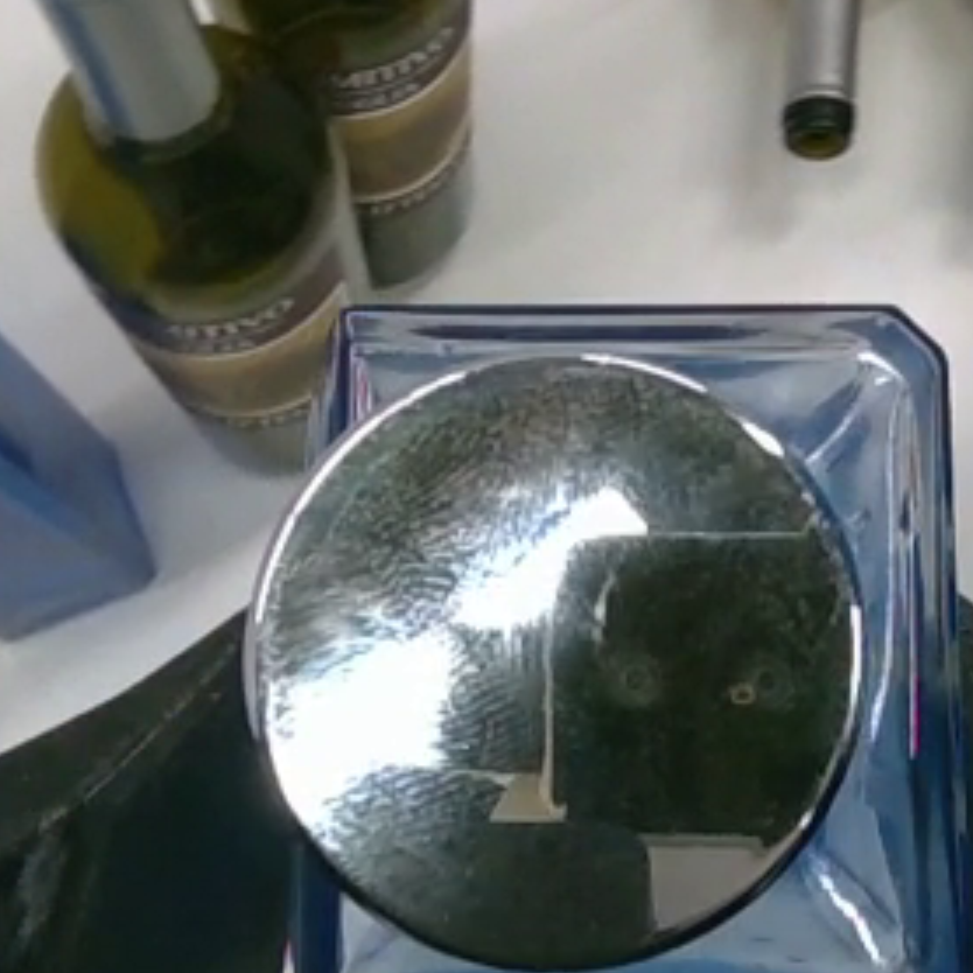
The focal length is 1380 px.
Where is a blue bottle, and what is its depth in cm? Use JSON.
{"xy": [477, 911], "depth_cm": 9.3}
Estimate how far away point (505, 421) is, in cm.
10.0
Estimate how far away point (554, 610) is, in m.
0.097
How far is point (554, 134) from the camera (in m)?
0.553
